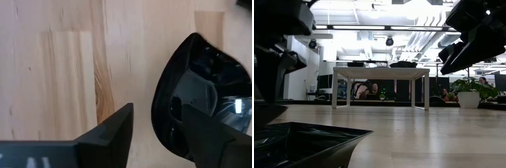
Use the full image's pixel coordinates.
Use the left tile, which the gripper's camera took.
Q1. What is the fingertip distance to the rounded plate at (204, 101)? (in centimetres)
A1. 4.4 centimetres.

